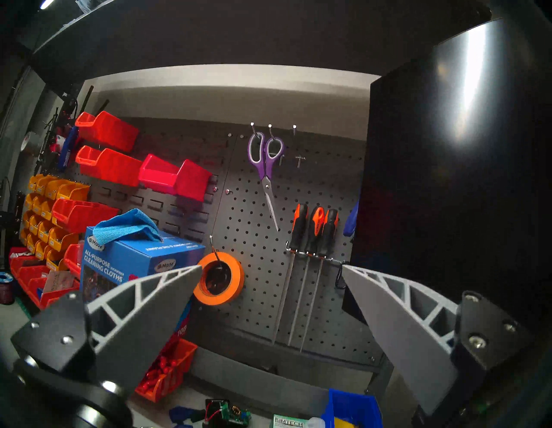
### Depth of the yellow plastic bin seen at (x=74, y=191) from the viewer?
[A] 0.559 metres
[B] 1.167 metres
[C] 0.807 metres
A

